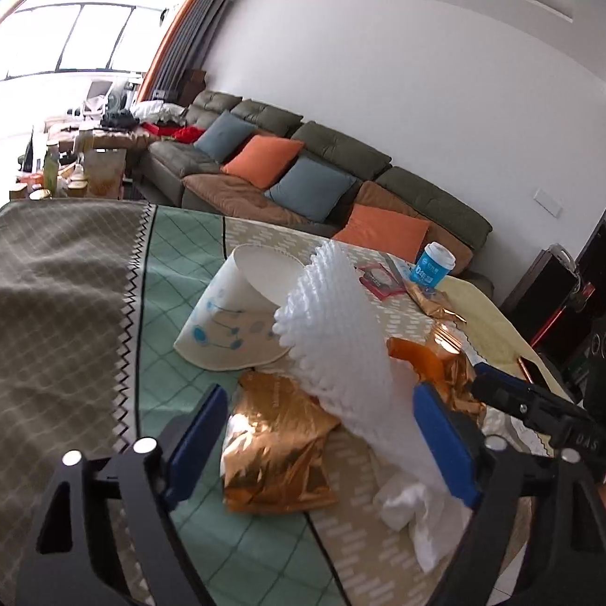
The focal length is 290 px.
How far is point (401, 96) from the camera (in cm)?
143.3
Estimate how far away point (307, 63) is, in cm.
168.6
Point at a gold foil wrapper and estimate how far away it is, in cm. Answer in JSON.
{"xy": [279, 428], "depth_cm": 14.1}
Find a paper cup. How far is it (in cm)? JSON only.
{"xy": [227, 333], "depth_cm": 16.3}
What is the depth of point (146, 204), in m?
0.26
